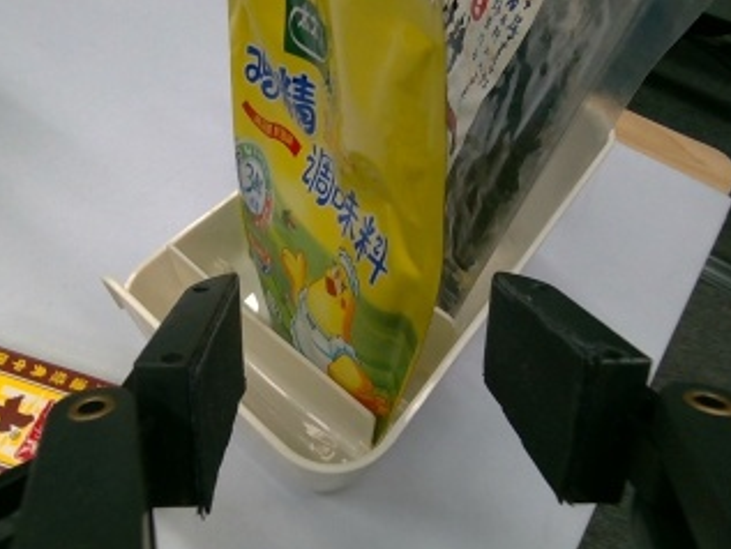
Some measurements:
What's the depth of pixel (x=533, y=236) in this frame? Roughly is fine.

around 22 cm

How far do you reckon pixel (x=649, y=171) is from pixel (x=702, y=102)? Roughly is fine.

around 156 cm

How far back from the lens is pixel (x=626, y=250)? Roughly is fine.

around 35 cm

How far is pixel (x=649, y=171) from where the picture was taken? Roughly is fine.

around 39 cm

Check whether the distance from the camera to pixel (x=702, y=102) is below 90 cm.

no

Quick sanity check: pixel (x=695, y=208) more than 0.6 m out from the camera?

no

